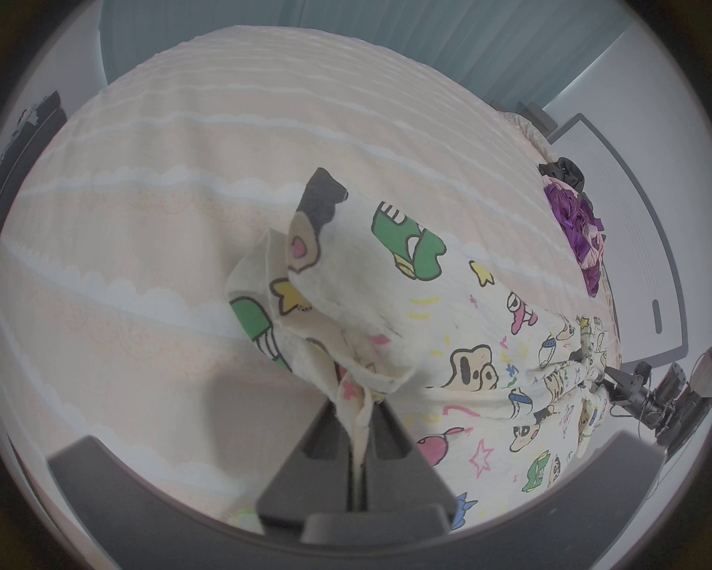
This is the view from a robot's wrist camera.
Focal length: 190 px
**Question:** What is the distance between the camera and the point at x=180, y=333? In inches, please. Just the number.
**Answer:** 2.5

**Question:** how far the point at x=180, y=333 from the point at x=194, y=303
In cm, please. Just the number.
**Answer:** 1.5

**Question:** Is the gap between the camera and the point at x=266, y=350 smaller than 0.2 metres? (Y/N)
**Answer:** Y.

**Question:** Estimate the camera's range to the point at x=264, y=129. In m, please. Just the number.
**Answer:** 0.113

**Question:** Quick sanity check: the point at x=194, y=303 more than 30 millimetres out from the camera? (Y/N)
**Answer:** Y.

